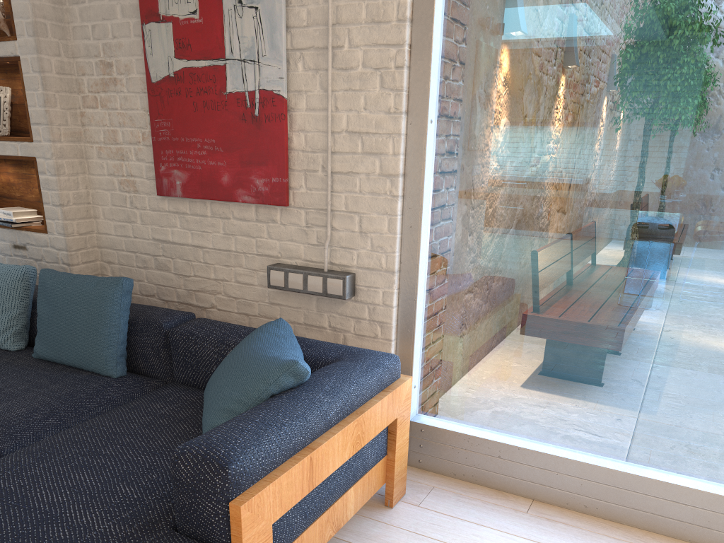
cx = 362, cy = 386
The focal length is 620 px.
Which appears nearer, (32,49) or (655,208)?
(655,208)

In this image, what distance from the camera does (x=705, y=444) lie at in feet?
7.40

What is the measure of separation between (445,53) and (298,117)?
631mm

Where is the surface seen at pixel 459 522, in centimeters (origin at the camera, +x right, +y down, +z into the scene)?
(38, 54, 242)

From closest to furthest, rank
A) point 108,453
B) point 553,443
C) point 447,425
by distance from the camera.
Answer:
1. point 108,453
2. point 553,443
3. point 447,425

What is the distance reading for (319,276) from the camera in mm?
2596

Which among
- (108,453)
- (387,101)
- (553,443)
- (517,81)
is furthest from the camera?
(553,443)

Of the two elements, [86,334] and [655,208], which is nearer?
[655,208]

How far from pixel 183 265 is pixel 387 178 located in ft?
3.90

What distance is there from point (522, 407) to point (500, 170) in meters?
0.94

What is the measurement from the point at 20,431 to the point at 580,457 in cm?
210

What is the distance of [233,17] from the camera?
2.45 meters

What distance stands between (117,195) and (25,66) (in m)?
0.67

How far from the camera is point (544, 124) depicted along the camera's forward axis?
2.17 metres

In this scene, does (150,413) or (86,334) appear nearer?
(150,413)

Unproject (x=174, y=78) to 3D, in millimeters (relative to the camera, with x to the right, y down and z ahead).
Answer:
(-812, -1339, 2678)

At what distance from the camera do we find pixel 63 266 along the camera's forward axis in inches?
126

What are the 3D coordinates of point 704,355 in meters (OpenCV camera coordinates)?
(1.20, -0.11, 2.16)

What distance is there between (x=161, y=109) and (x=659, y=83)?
2.03 meters

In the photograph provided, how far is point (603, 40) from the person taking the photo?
2009 mm

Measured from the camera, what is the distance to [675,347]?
2201 millimetres

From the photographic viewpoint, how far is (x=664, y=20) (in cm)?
192

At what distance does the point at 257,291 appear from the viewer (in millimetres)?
2877
